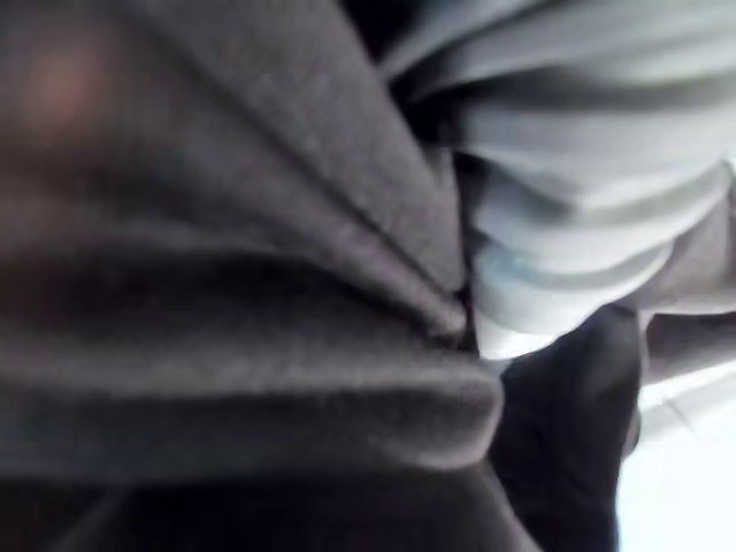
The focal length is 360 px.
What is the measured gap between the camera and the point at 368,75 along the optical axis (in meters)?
0.053

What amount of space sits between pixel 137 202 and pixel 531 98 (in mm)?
72

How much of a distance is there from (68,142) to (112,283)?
0.020 metres

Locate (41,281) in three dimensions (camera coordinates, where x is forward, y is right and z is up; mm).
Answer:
(32, -30, 1)

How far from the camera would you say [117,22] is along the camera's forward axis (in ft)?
0.123

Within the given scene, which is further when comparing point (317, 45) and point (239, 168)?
point (239, 168)

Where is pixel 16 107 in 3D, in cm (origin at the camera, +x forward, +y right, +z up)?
(2.9, -2.9, 1.5)

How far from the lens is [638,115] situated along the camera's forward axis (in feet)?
0.197

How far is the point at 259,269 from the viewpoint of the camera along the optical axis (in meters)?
0.073

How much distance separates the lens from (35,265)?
0.032m

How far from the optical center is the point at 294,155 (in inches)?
2.64

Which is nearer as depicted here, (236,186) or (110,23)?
(110,23)

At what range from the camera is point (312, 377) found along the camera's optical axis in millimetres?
72

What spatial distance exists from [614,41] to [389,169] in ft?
0.135

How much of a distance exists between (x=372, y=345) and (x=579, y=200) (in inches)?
1.77

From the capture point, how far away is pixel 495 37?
0.061 metres

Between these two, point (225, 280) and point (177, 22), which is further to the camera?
point (225, 280)

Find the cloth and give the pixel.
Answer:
[289, 289]
